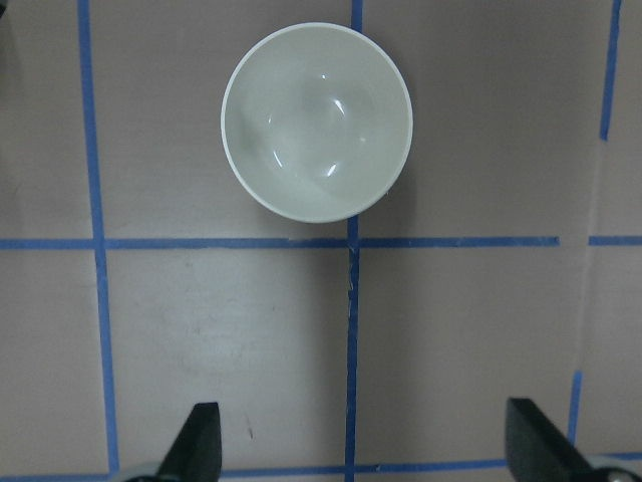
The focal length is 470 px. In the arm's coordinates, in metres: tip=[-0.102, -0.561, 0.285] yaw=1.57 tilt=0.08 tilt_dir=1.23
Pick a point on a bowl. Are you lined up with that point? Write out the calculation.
Bowl: pixel (317, 109)
Going straight down, the gripper lands at: (316, 260)
Gap right in the picture ≈ 0.004 m
Gap up in the picture ≈ 0.141 m
Picture right, in the arm's axes = (cos(yaw), sin(yaw)) = (cos(1.57), sin(1.57)) = (0.001, 1.000)
Picture up, in the arm's axes = (-sin(yaw), cos(yaw)) = (-1.000, 0.001)
Move = gap right · picture right + gap up · picture up = 0.004 · (0.001, 1.000) + 0.141 · (-1.000, 0.001) = (-0.141, 0.004) m
New position = tip + move = (-0.102, -0.561) + (-0.141, 0.004) = (-0.243, -0.557) m
Length of the move = √((-0.141)² + 0.004²) = 0.141 m
Lined up (within 0.02 m)? 0.141 ≥ 0.02, so no
